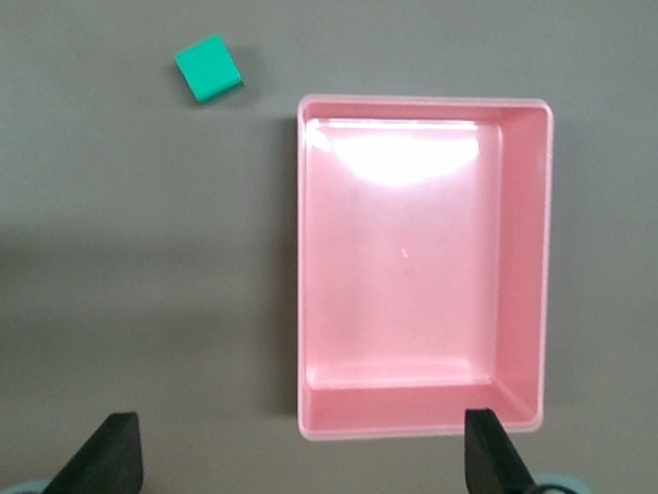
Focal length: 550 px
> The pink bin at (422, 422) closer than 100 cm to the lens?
yes
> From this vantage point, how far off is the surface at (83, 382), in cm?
61.2 cm
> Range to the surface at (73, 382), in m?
0.611 m
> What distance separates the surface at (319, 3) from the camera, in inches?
22.5 in
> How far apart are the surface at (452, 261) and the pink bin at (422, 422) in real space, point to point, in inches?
7.0 in
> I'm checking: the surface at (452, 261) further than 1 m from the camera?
no
